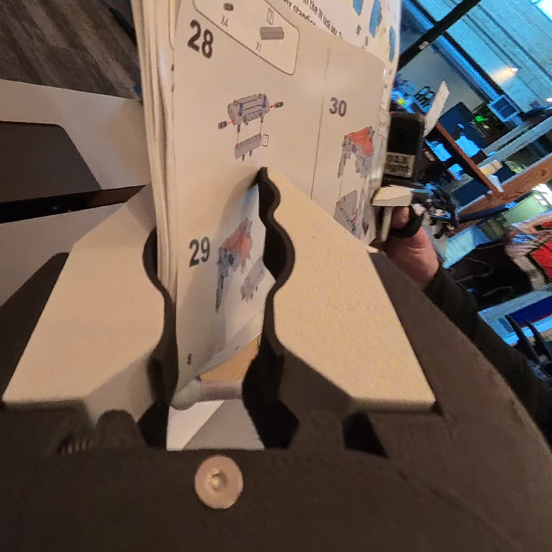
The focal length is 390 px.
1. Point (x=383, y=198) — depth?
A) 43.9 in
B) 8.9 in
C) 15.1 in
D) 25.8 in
C
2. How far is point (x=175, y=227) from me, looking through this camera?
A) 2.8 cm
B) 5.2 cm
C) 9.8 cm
C
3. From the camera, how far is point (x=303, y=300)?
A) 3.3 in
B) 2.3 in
A
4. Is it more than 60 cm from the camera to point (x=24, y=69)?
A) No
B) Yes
B
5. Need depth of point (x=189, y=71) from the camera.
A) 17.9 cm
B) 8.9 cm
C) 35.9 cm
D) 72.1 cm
B
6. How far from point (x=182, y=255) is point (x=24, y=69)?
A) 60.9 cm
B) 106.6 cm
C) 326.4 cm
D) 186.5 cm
D
